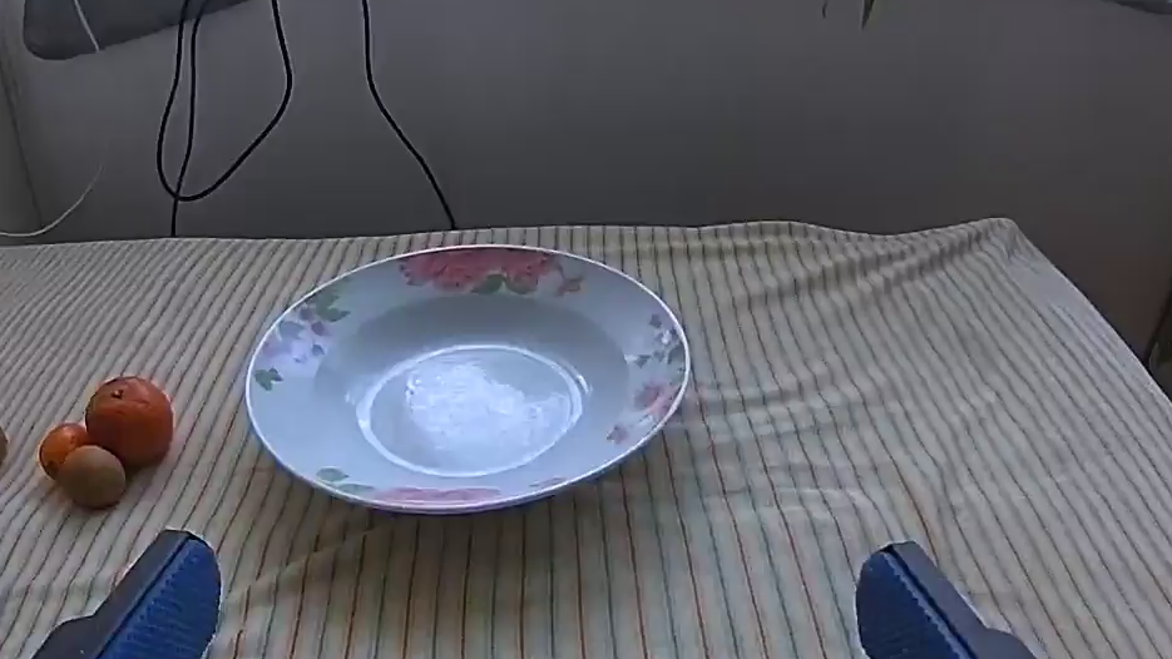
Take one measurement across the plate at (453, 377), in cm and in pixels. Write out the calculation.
Physical span ~ 17.6 cm
Edge pixels: (247, 405), (687, 350)
Span in pixels = sqrt((687 - 247)**2 + (405 - 350)**2) = 443 px
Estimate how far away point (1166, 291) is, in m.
0.632
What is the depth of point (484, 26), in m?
0.545
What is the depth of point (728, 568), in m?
0.247
